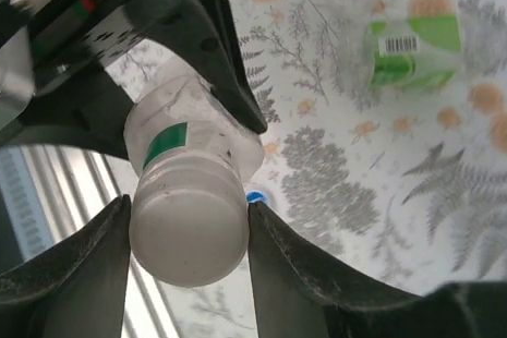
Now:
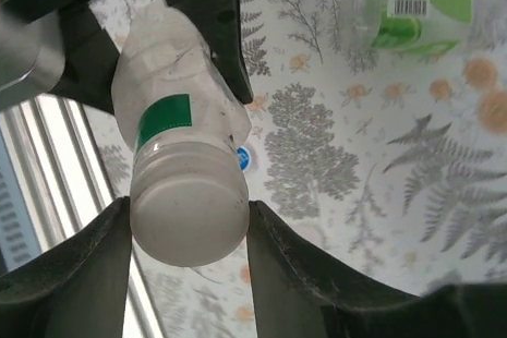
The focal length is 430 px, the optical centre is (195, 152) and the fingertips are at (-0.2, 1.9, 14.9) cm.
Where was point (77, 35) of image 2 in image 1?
[91, 90]
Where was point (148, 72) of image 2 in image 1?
[153, 110]
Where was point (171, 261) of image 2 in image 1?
[177, 279]
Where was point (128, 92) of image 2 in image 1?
[137, 132]
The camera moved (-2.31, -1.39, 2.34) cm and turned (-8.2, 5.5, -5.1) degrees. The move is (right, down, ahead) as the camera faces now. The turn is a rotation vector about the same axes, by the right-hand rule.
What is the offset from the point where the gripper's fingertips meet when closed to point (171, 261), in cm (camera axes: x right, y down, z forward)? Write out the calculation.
Match in image 1: (177, 279)
Lens distortion: small
Without the rotation = (177, 279) rotated by (8.2, -5.5, 5.1) degrees = (128, 211)
Disparity in y = 211 − 261 = -50 px
Pixels from centre = 211 − 152 = 59 px
Depth = (focal length × move down − pixels from centre × move ahead) / disparity = (430 × (-1.39) − 59 × 2.34) / (-50) = (-597.7 − 138.06) / (-50) = -735.76 / (-50) = 14.7 cm
Right of the camera = (x − centre x) × depth / focal length = (171 − 195) × 14.7 / 430 = -0.8 cm
Down from the camera = (y − centre y) × depth / focal length = (261 − 152) × 14.7 / 430 = 3.7 cm
From the fingertips = (right, down, depth) − fingertips = (-0.8, 3.7, 14.7) − (-0.2, 1.9, 14.9) = (-0.6, 1.8, -0.2) cm
Is that point where the fingertips would close? maybe
